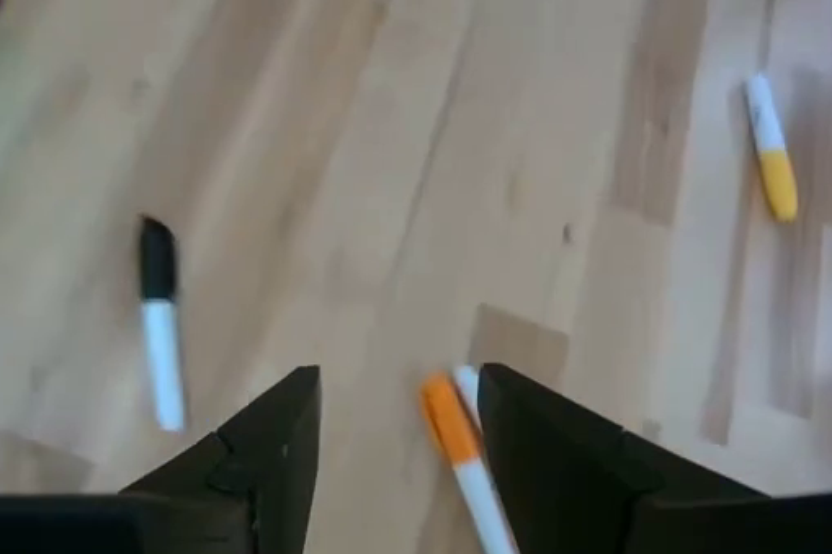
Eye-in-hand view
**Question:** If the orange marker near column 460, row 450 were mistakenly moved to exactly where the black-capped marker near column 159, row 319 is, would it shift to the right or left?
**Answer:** left

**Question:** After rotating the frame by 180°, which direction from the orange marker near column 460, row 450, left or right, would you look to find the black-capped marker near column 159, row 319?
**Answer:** right

